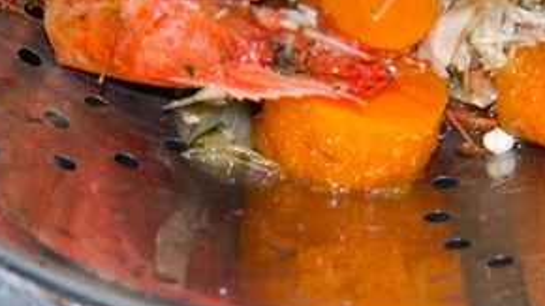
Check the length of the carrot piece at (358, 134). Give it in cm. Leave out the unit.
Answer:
3.0
